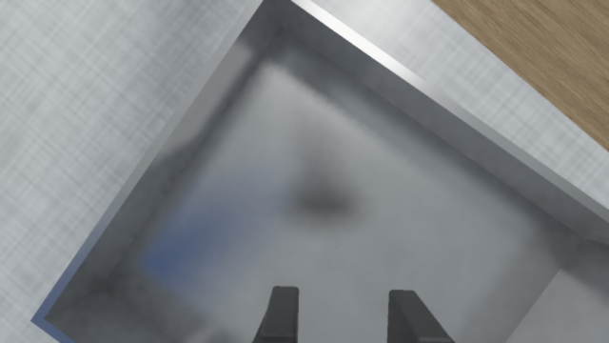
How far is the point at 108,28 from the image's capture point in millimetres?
219

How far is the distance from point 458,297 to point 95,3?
29.6 centimetres

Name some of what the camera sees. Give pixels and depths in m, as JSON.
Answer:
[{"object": "tray", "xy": [332, 209], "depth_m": 0.213}]

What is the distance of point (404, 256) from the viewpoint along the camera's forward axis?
212 millimetres

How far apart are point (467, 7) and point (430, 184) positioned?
0.904m

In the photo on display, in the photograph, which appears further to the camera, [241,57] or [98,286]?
[98,286]

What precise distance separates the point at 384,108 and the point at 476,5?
0.905 meters

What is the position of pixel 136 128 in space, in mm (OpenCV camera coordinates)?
(-108, -28, 219)

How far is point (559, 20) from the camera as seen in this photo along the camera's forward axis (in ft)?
2.963

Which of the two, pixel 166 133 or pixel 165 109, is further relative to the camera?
pixel 165 109

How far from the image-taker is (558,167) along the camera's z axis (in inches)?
8.31

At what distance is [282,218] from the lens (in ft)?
0.702

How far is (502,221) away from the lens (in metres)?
0.210

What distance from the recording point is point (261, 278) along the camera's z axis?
8.47 inches

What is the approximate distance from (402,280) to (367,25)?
161mm

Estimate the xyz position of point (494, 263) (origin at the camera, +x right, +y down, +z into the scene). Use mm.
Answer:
(118, 57, 210)

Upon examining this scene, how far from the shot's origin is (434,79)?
0.213 m

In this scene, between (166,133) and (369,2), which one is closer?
(166,133)
